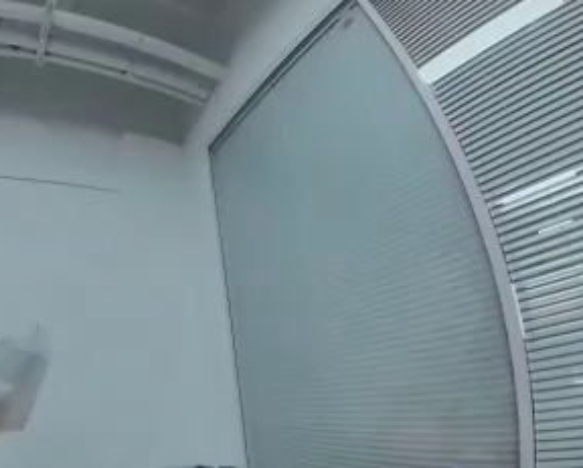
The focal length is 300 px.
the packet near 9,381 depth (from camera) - 11.2 centimetres
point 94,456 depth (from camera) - 86.0 centimetres
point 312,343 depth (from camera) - 106.4 centimetres
